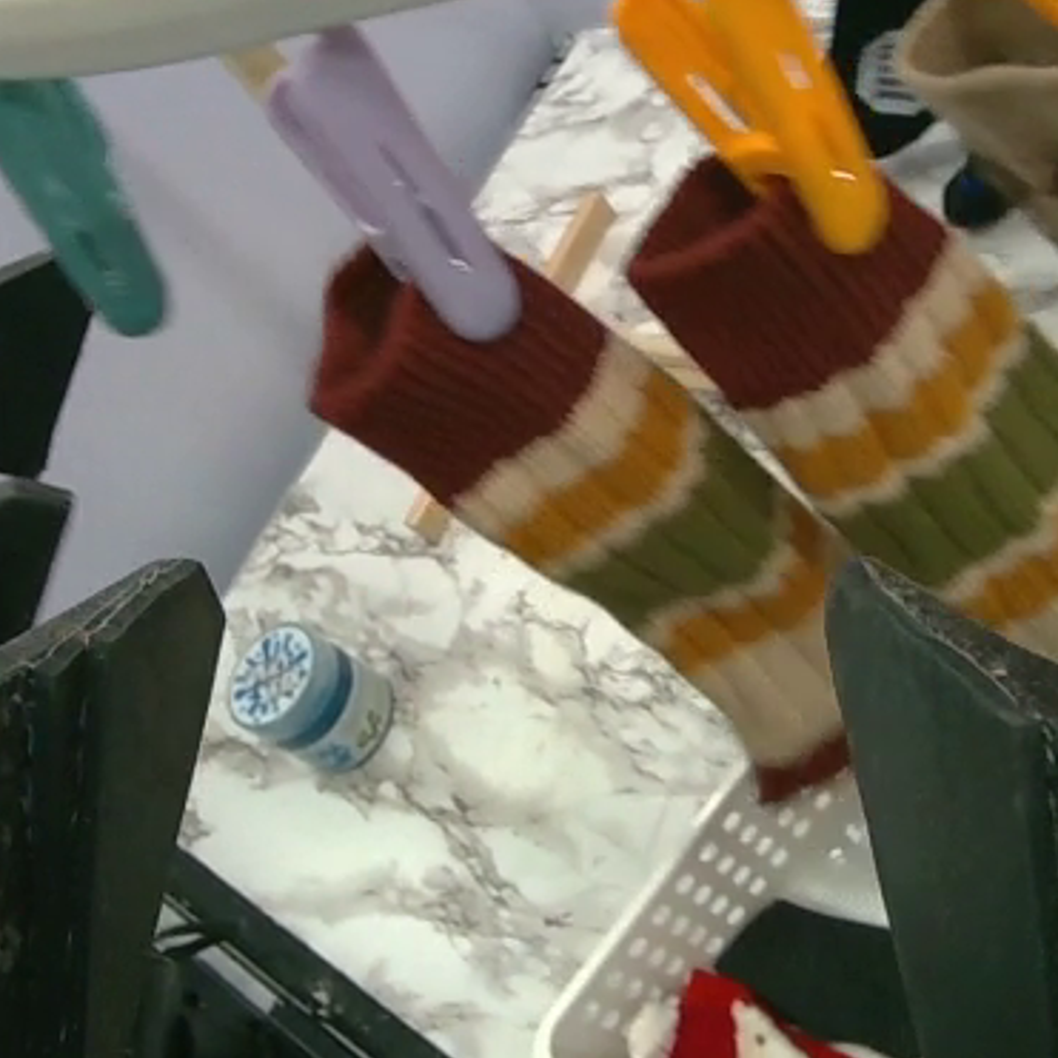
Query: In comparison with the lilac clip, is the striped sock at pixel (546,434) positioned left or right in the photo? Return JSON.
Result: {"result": "right"}
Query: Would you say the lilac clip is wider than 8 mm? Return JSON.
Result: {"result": true}
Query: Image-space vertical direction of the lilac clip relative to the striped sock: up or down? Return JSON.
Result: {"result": "up"}
